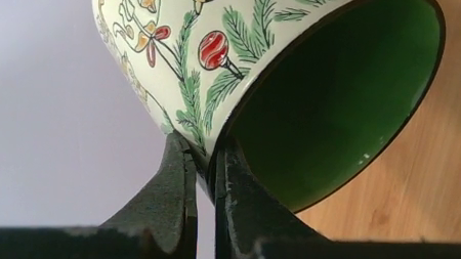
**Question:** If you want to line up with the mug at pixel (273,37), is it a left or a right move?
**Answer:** right

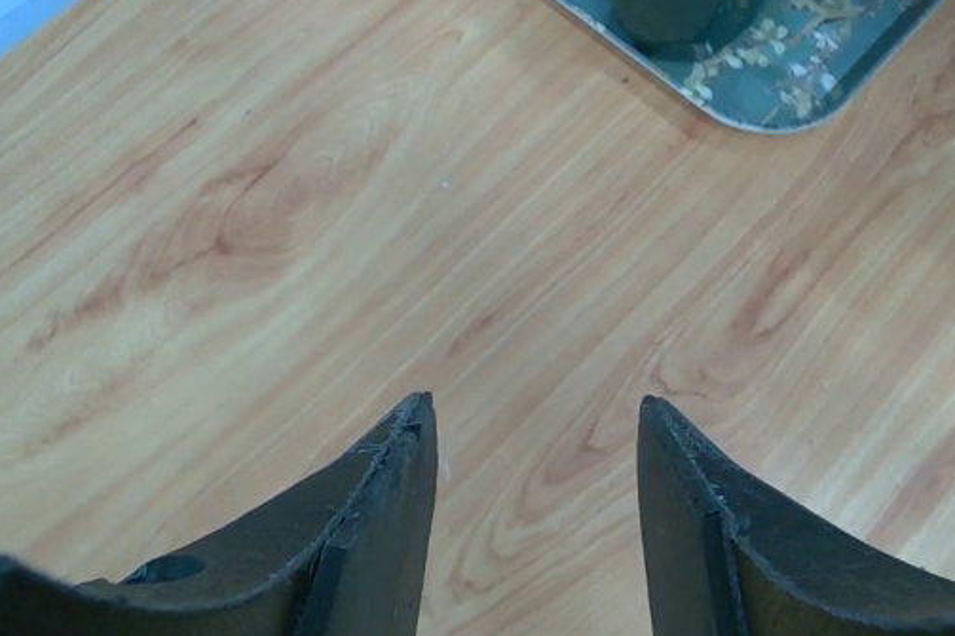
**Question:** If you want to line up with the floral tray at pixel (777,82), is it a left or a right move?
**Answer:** right

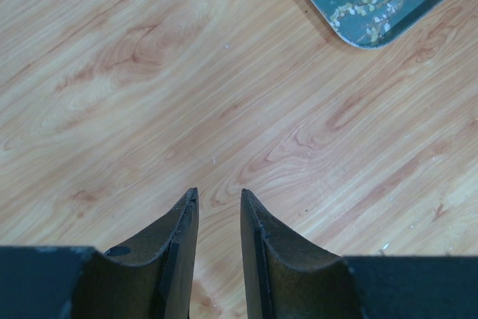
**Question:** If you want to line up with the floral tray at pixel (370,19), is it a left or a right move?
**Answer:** right

